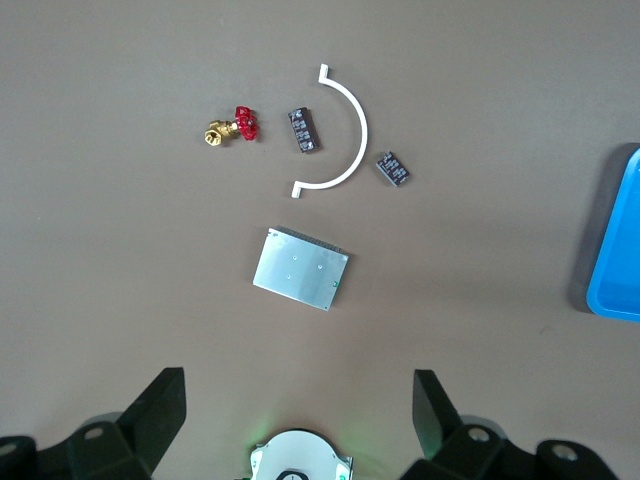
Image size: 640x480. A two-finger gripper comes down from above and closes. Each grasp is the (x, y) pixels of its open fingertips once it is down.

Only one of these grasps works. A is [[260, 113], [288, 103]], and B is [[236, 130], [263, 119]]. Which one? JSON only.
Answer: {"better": "B", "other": "misses"}

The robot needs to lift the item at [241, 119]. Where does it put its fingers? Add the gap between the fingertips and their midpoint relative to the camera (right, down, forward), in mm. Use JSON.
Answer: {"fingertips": [[239, 94], [257, 152]], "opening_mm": 89, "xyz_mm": [-114, -184, 591]}

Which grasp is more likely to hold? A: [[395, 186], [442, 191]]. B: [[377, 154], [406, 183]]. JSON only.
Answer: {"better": "B", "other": "finger_hits_object"}

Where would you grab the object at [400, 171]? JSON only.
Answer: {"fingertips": [[380, 180], [404, 157]]}

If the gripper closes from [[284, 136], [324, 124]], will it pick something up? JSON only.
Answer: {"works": true}

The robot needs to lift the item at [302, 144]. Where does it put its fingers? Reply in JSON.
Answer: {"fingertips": [[290, 135], [318, 126]]}

